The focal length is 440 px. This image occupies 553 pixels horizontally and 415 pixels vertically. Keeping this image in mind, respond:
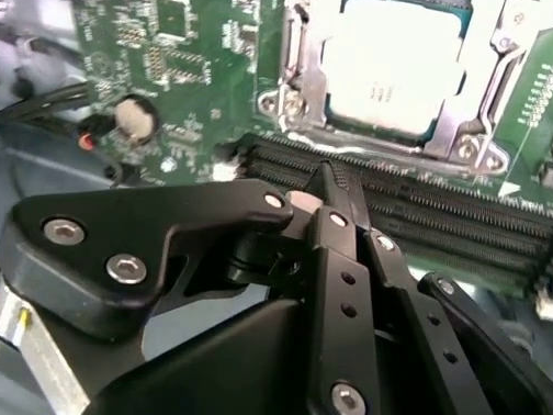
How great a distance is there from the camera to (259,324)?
0.268 feet

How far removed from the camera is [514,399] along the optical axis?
9.3 centimetres

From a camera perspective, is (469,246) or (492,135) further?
(469,246)

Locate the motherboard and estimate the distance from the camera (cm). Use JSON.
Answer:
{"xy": [161, 57], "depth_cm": 19.5}

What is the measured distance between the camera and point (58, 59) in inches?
9.41

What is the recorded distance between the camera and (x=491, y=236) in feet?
0.59

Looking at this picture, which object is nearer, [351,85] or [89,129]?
[351,85]

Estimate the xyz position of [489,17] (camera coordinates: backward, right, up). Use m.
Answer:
(-0.133, 0.067, 0.060)

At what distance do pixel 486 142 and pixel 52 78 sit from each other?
0.23m

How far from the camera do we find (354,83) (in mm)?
159

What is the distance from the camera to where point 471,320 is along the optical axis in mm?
109

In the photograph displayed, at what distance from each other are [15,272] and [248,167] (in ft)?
0.45

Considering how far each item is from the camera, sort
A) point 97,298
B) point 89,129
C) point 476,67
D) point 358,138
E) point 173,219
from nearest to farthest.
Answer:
point 97,298, point 173,219, point 476,67, point 358,138, point 89,129

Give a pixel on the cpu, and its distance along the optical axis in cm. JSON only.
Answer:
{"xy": [396, 63], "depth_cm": 15.0}

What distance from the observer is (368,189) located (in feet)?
0.62

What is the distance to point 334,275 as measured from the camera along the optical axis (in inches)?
3.64

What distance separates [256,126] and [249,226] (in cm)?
9.8

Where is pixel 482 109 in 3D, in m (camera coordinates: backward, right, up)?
(-0.149, 0.073, 0.035)
